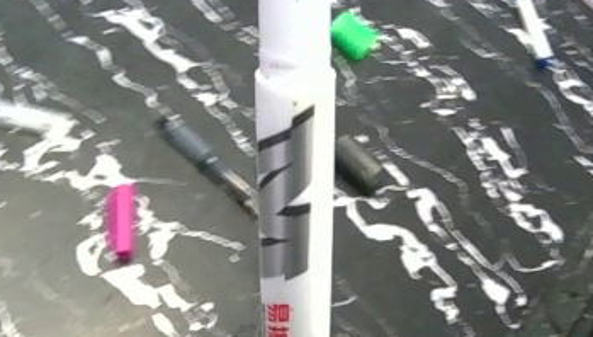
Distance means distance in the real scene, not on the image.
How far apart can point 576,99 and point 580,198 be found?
0.341 ft

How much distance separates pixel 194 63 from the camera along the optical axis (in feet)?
1.600

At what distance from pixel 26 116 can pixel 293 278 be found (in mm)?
355

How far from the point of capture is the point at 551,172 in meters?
0.561

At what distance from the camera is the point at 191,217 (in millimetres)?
425

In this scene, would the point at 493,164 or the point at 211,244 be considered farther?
the point at 493,164

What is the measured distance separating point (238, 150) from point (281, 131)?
37.2 cm

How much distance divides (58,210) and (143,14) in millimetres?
159

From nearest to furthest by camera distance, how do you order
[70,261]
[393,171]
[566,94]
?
[70,261]
[393,171]
[566,94]

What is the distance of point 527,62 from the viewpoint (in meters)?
0.625

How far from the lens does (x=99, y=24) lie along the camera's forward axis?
47.6 centimetres

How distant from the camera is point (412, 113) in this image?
0.540m

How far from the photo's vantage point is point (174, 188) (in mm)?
431

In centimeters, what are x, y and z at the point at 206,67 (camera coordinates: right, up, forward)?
(-5.8, 6.4, 49.0)

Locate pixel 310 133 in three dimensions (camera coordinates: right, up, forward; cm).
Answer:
(0.2, 0.4, 9.4)

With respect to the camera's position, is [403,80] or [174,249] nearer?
[174,249]

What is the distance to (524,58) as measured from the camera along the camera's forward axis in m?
0.624

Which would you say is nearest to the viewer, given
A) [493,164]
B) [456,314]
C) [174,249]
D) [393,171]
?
[174,249]

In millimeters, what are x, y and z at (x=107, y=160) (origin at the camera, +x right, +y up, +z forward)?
(-107, 4, 424)

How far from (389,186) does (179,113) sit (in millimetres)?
145

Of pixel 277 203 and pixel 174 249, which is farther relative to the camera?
pixel 174 249

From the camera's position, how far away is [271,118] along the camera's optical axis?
0.093 metres
